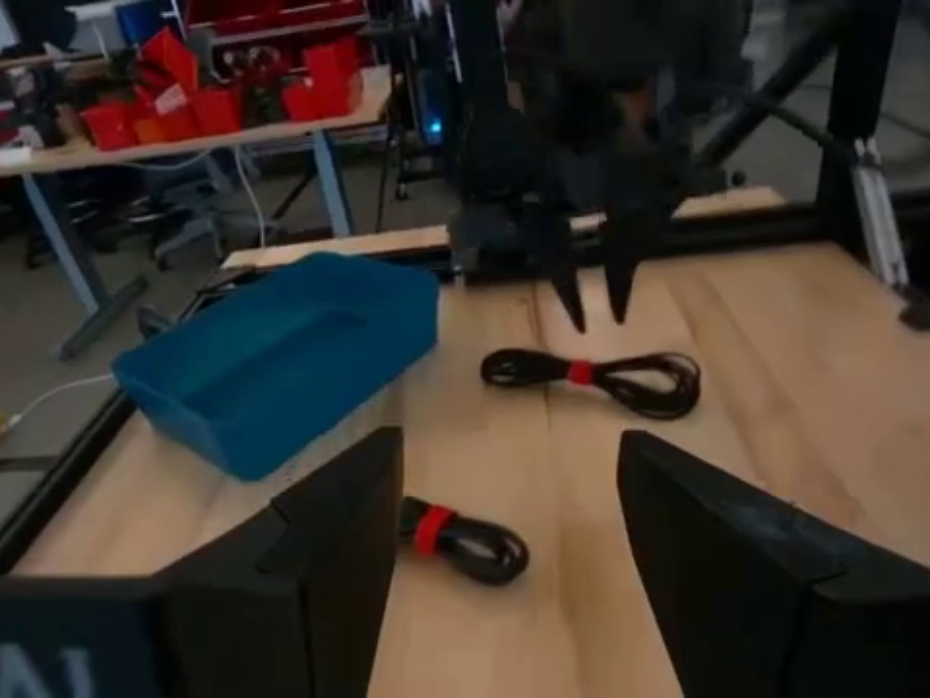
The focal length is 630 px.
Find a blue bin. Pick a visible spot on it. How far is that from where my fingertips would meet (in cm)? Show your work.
Where the fingertips would meet: pixel (523, 466), depth ≈ 11.0 cm
Blue bin: pixel (252, 377), depth ≈ 62.4 cm
Forward = object depth − fingertip depth = 62.4 − 11.0 = 51.4 cm
Right of the fingertips ≈ -22.2 cm
Down from the fingertips ≈ 0.2 cm
Straight-line distance = √(forward² + right² + down²) = √(51.4² + (-22.2)² + 0.2²) = 56.0 cm
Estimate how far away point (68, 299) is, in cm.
332.2
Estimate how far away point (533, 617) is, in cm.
35.9
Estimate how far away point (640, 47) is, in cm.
31.8
